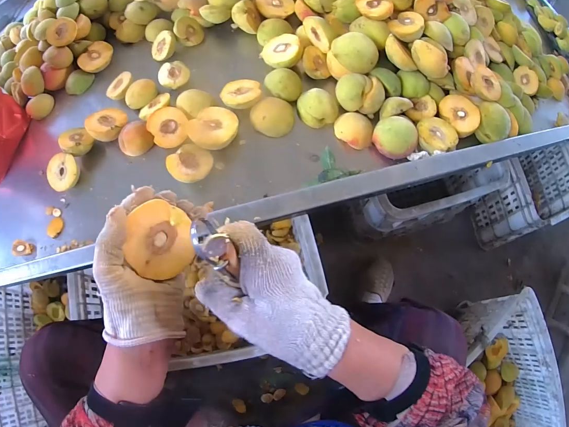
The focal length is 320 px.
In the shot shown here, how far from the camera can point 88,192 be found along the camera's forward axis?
420 millimetres

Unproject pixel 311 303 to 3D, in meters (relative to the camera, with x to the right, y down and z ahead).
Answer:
(0.022, 0.065, 0.229)

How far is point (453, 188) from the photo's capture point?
0.807 metres

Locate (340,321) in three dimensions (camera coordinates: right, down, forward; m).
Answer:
(0.047, 0.082, 0.237)

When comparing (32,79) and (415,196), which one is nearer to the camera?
(32,79)

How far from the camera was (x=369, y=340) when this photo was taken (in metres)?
0.239

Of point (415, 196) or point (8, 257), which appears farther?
point (415, 196)

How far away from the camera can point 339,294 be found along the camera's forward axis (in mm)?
714

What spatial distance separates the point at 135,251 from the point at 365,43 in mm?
403

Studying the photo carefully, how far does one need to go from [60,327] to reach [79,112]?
37.9 centimetres

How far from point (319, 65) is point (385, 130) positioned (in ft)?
0.491

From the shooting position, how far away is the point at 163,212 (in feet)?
0.837

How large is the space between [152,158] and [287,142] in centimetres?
20.4

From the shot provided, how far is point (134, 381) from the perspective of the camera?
22.4 cm

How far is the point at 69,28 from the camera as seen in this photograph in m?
0.420

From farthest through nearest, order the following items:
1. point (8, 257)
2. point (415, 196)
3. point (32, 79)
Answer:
1. point (415, 196)
2. point (32, 79)
3. point (8, 257)

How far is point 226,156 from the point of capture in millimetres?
443

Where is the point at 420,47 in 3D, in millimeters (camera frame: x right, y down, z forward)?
(220, -240, 397)

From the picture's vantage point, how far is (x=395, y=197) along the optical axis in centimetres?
85.6

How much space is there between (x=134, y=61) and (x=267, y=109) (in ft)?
0.978

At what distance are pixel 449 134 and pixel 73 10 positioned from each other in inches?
27.74

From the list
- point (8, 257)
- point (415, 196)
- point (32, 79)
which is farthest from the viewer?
point (415, 196)
